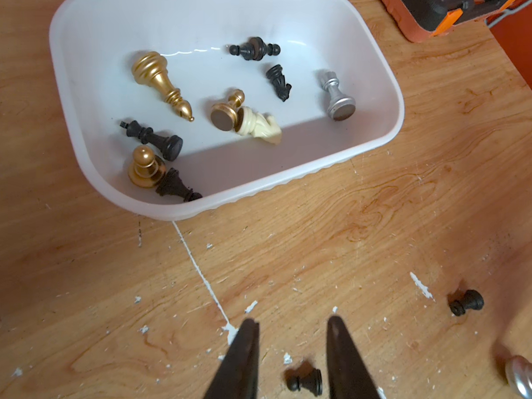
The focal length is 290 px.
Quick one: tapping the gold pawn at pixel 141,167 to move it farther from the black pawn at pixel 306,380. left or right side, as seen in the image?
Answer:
Right
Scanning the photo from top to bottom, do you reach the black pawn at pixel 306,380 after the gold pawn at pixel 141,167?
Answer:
Yes
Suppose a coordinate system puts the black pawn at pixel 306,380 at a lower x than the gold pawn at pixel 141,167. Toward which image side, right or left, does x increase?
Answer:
Left
